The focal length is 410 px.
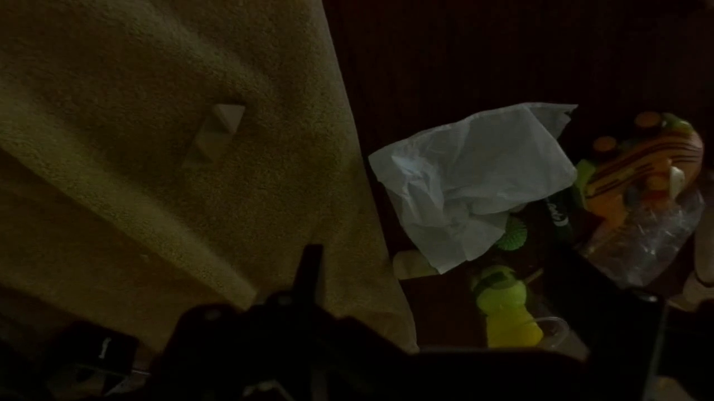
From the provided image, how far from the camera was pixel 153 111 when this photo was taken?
0.981 feet

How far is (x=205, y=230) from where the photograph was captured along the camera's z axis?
1.232 ft

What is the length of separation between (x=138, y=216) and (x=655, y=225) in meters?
0.549

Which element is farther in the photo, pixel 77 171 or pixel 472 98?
pixel 472 98

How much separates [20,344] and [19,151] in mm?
265

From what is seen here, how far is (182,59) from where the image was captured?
27.8cm

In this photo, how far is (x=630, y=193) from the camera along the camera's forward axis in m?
0.404

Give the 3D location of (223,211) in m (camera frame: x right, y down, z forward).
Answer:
(-0.122, 0.008, 0.367)

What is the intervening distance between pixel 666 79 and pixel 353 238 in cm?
33.5

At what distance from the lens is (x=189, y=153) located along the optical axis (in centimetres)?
32.0

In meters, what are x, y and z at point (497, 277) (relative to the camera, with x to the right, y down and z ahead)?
(0.163, 0.088, 0.482)

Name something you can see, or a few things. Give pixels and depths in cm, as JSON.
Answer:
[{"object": "yellow-green toy", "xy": [511, 312], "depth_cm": 46.4}, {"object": "orange toy", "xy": [641, 167], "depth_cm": 39.2}]

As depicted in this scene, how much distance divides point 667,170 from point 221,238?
16.70 inches

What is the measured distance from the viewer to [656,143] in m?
0.388

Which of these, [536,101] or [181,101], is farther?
[536,101]

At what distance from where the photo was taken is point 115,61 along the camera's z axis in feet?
0.893

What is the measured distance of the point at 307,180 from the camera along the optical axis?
366 millimetres

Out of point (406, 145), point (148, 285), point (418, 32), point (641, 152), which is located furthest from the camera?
point (148, 285)
